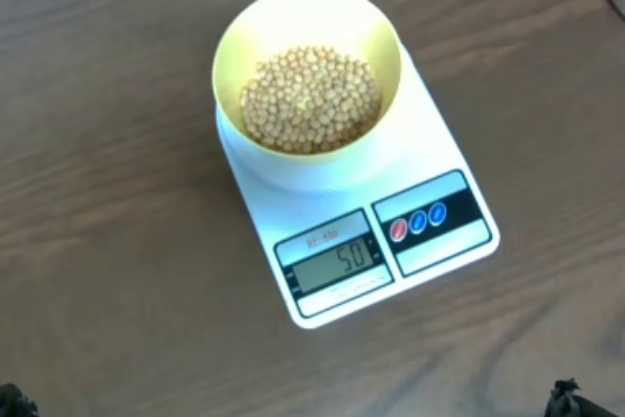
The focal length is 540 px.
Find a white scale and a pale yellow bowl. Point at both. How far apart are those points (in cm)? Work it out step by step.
White scale: pixel (366, 238), depth ≈ 36.2 cm
Pale yellow bowl: pixel (305, 15), depth ≈ 35.6 cm
Offset across the image ≈ 15.5 cm
Depth offset = 36.2 - 35.6 = 0.6 cm
Distance = √(offset across the image² + depth offset²) = √(15.5² + 0.6²) = 15.5 cm
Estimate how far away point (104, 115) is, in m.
0.43
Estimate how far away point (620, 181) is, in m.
0.38
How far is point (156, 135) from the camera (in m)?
0.42
